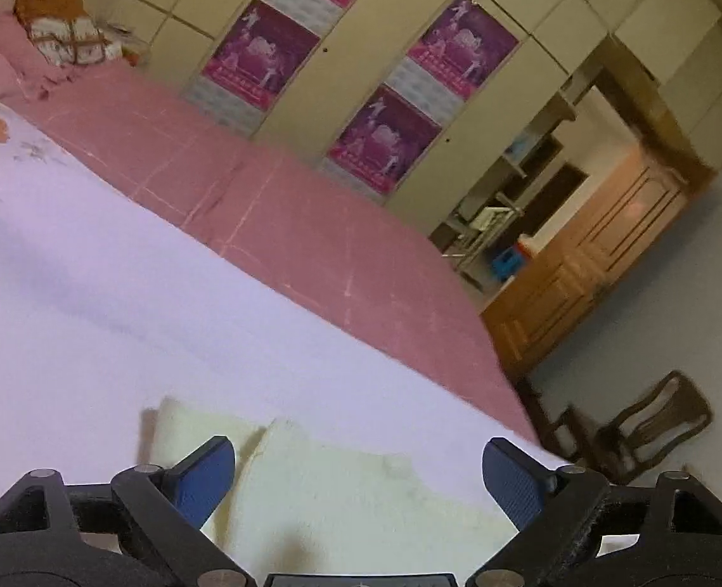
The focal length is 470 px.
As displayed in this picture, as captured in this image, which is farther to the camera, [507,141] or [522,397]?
[522,397]

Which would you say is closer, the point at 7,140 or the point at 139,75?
the point at 7,140

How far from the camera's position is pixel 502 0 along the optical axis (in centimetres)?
200.0

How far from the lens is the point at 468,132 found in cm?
238.4

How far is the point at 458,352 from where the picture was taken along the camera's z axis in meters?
1.31

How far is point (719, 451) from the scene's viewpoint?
1813mm

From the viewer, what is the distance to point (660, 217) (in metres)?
2.60

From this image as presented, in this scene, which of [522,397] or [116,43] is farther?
[522,397]

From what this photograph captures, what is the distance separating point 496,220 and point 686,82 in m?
2.61

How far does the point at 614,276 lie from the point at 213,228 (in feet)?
8.53

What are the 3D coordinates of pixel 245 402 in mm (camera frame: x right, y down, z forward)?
(-55, 52, 220)

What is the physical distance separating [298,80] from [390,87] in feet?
1.49

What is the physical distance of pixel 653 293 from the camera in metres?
2.67

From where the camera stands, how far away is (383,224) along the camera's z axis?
186.3cm

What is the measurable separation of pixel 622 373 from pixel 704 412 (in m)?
0.66

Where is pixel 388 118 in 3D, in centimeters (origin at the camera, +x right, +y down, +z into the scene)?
(13.6, -88.9, 229.8)

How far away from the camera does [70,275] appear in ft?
0.64

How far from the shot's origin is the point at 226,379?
0.729ft

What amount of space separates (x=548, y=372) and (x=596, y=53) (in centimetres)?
217.1

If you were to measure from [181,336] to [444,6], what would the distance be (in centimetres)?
234.3

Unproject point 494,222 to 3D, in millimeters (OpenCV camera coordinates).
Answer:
(1346, -731, 4684)

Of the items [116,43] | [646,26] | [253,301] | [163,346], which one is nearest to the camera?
[163,346]

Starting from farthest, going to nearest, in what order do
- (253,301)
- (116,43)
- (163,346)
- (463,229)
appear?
1. (463,229)
2. (116,43)
3. (253,301)
4. (163,346)
